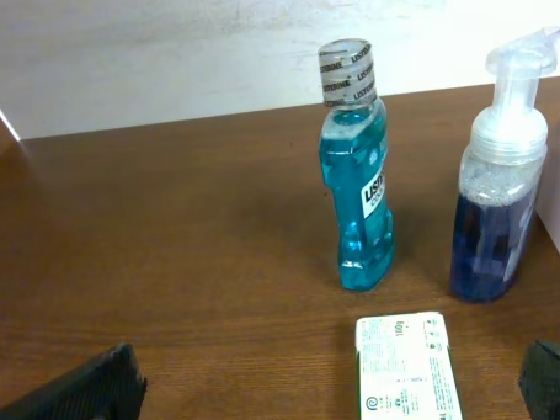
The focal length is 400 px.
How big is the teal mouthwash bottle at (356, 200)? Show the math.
Actual size ≈ 17.6 cm
Edge pixels: (346, 39), (362, 290)
Size in pixels = √((362 − 346)² + (290 − 39)²) = 252 px
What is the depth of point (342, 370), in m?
0.26
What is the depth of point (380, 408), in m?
0.22
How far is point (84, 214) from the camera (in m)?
0.45
